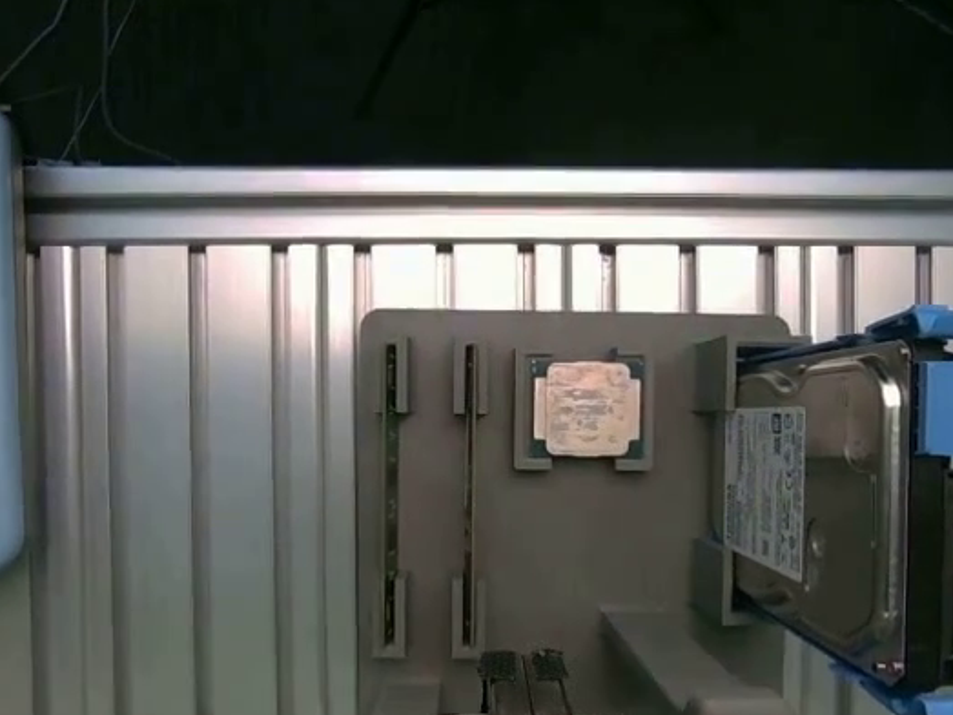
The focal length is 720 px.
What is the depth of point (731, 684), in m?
0.23
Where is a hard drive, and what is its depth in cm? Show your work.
Location: (871, 595)
Endpoints: (850, 665), (854, 346)
Size in the image = √((854 - 850)² + (665 - 346)²) = 319 px
Real size ≈ 10.0 cm
Distance = focal length · real size / size in the image = 720 · 10.0 / 319 = 22.6 cm
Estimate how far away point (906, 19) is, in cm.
116.5
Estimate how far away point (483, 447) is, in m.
0.34
